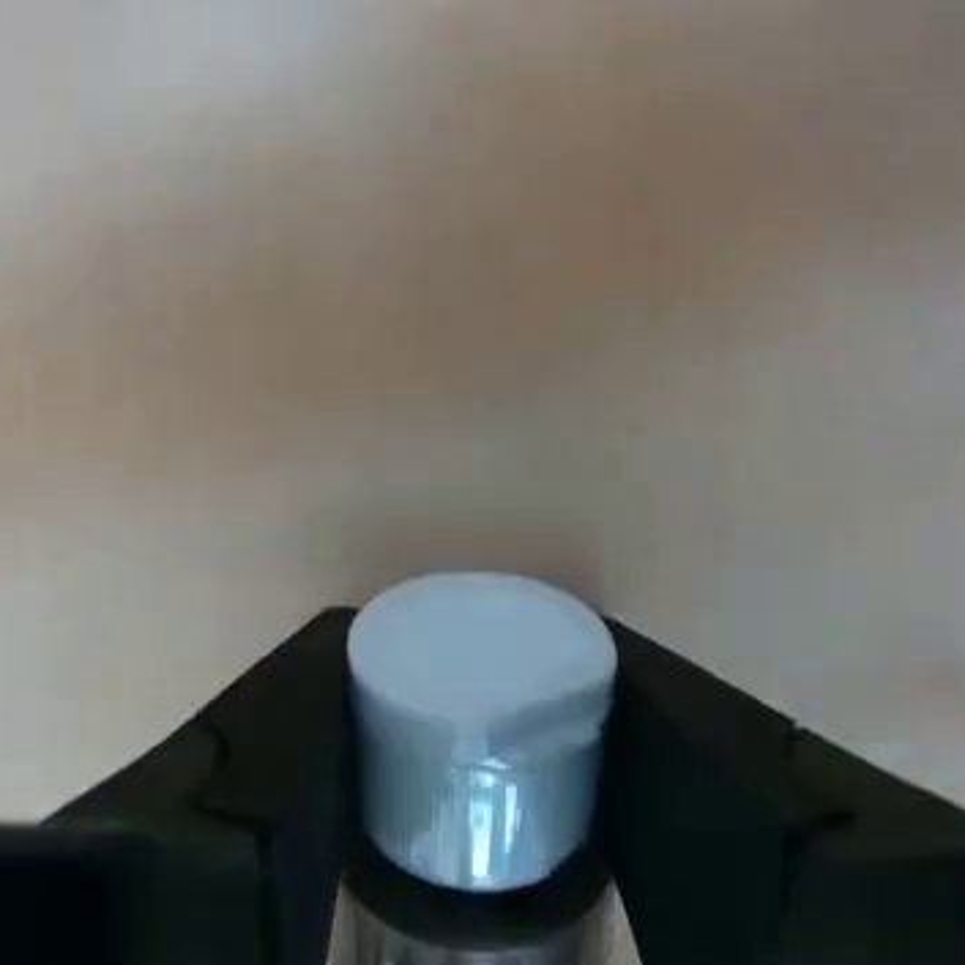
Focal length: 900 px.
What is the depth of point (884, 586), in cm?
10.7
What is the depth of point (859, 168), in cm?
8.9
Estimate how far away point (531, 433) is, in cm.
10.4
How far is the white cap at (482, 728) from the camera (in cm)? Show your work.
Physical size ~ 3.2 cm
Edge pixels: (482, 575), (482, 889)
Size in pixels = 889 - 575 = 314 px
Depth = focal length * physical size / size in pixels = 900 * 3.2 / 314 = 9.2 cm
